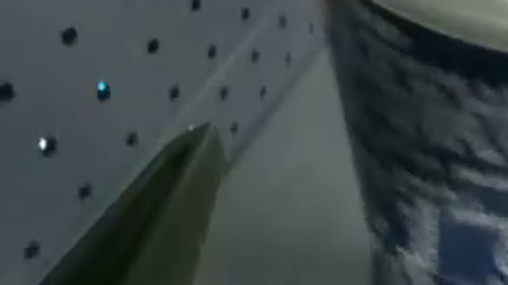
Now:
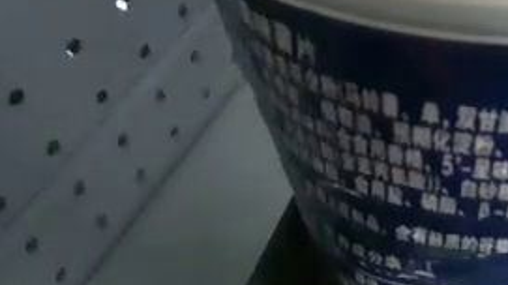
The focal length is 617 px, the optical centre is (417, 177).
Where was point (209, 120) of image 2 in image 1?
[293, 80]
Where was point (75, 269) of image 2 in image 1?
hidden
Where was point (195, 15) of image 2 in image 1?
out of view
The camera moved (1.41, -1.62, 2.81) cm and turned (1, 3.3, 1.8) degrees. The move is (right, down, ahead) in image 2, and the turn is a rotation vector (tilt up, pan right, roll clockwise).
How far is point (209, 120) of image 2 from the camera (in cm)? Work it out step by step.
Same point in image 1: (293, 80)
Lens distortion: small
Without the rotation = (293, 80) rotated by (-1, -3.3, -1.8) degrees = (253, 94)
Shift in x = 253 - 209 = 44 px
Pixels from centre = 253 - 417 = -164 px
Depth = (focal length × move right - pixels from centre × move ahead) / shift = (617 × 1.41 - (-164) × 2.81) / 44 = (869.97 - (-460.84)) / 44 = 1330.81 / 44 = 30.2 cm
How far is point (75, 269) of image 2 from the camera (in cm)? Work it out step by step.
Same point in image 1: hidden, so can't triangulate
Estimated depth ≈ 24.0 cm
